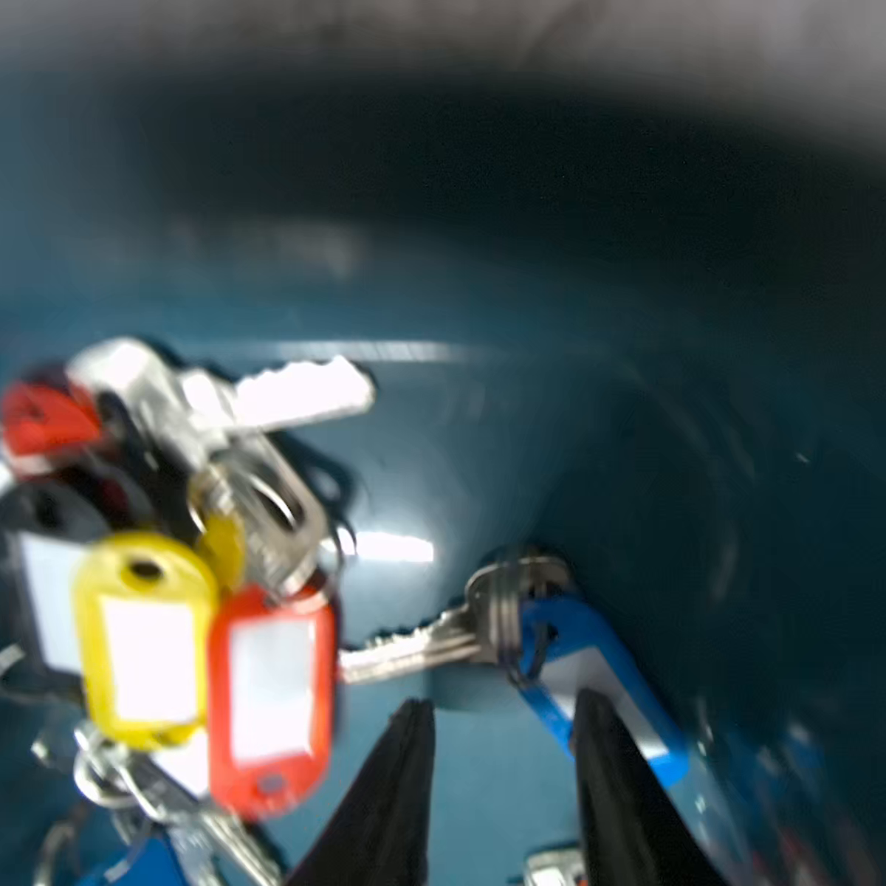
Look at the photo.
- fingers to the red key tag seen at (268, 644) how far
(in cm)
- 4.7 cm.
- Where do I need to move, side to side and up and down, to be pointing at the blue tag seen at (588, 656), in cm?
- Right: 1.3 cm, then up: 1.9 cm.
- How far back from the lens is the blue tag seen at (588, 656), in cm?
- 8.5 cm.
